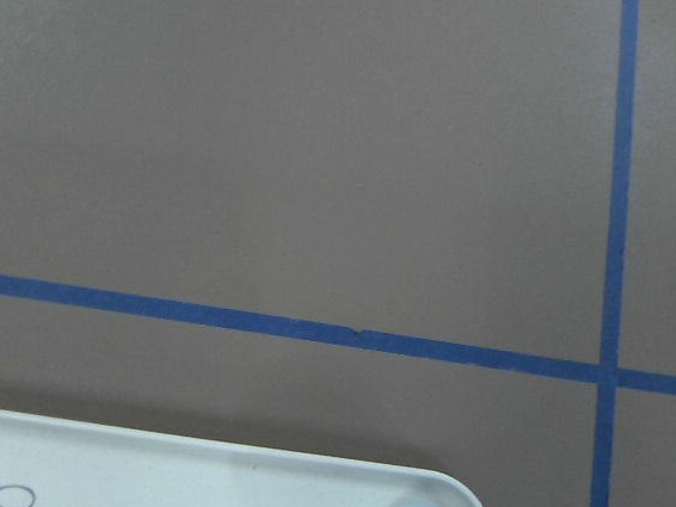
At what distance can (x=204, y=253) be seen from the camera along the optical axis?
28.8 centimetres

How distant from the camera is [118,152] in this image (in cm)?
29.3

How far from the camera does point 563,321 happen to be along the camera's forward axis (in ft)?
0.967

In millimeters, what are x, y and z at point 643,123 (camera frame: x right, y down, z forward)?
(173, -74, 315)

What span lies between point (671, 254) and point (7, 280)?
1.151 ft

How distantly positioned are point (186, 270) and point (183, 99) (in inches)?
3.66

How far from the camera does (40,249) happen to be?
0.928 ft

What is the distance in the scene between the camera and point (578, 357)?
0.960 feet

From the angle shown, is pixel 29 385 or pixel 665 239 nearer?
pixel 29 385

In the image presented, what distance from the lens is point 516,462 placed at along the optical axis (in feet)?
0.926

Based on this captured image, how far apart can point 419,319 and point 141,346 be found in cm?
14.2

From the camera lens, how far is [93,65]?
29.9 centimetres

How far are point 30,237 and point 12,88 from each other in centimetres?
8.2

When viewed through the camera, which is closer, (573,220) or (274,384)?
(274,384)

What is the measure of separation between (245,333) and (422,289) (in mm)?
95

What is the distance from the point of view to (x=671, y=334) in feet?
0.977

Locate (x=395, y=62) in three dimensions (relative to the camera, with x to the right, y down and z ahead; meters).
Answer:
(0.032, -0.107, 0.311)

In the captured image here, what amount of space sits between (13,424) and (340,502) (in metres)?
0.160

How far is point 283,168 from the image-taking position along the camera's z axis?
297 mm

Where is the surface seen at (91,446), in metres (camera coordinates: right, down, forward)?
(-0.118, 0.093, 0.266)
